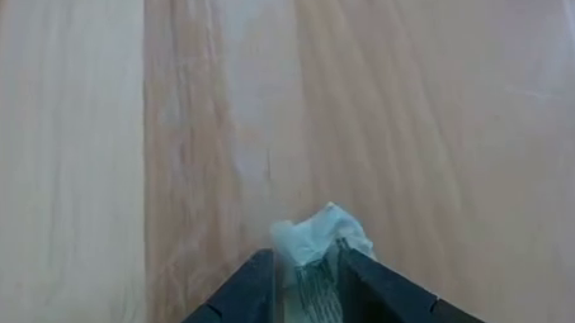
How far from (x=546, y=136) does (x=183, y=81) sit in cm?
10.7

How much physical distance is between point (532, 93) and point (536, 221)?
40 mm

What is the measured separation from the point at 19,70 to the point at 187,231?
0.06 metres

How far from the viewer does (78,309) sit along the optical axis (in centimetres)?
9.2

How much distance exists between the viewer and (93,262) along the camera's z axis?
0.10 meters

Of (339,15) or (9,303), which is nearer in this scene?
(9,303)

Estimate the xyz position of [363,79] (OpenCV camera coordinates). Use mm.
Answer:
(22, -24, 122)

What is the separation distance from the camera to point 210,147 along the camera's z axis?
0.355 ft

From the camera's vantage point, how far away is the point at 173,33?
116mm

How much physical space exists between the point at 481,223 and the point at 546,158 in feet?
0.10

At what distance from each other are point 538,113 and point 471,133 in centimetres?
2.4

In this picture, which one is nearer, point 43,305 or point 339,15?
point 43,305

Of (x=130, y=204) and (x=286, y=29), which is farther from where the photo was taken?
(x=286, y=29)

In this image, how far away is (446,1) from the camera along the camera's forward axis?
13.4 cm

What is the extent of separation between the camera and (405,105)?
121mm

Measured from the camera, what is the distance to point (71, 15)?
4.44 inches

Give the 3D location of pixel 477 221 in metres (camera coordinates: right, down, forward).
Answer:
(0.052, 0.017, 0.115)

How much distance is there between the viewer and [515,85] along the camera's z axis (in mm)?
130

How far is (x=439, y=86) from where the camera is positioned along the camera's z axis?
0.12 meters

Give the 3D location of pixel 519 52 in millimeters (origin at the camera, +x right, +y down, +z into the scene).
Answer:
(72, -34, 133)

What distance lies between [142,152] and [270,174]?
0.03 meters
